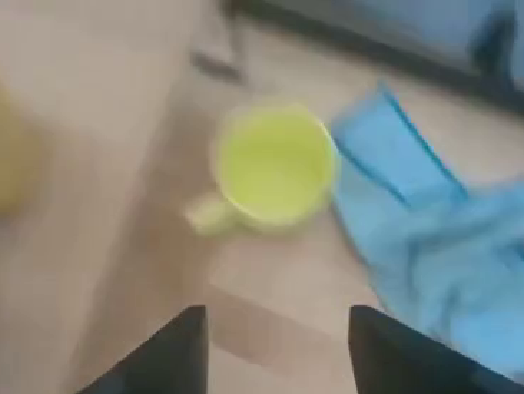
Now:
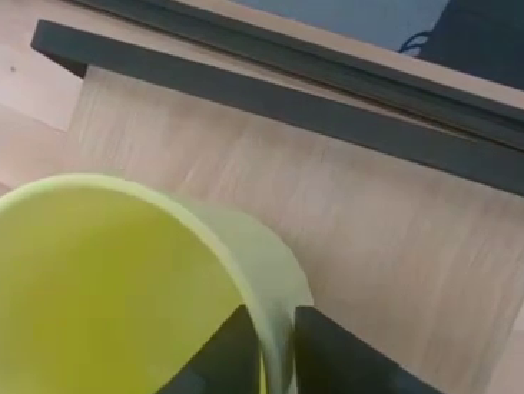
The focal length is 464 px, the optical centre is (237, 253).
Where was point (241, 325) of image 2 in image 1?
on the gripper
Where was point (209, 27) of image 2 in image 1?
out of view
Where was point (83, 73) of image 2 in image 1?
out of view
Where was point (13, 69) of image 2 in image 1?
out of view
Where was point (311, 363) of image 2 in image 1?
on the gripper
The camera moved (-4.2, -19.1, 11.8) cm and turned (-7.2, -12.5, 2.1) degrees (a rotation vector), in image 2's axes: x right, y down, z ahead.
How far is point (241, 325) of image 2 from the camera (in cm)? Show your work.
Match in image 1: it moves with the camera, so can't triangulate
Depth by eye ≈ 8.9 cm
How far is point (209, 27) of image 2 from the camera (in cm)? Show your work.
Match in image 1: out of view, so can't triangulate
Depth by eye ≈ 32.6 cm
